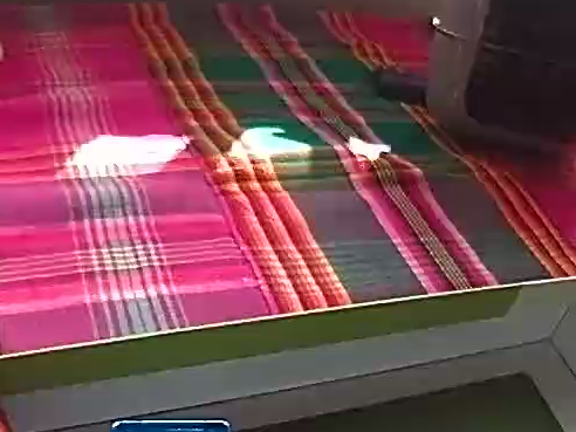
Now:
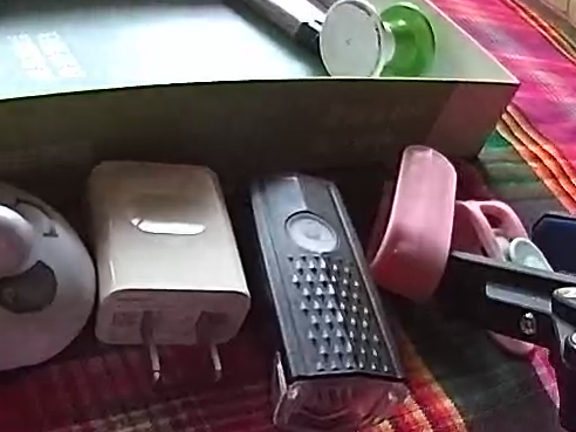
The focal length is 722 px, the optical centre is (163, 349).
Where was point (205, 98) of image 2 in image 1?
out of view
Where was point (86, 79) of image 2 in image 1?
out of view
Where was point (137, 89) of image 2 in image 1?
out of view
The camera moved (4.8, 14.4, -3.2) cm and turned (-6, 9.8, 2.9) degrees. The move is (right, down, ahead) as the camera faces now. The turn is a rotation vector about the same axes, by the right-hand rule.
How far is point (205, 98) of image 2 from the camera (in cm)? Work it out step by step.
Same point in image 1: out of view, so can't triangulate
Depth by eye ≈ 16.9 cm
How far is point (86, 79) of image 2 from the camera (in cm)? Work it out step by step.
Same point in image 1: out of view, so can't triangulate
Depth by eye ≈ 21.8 cm
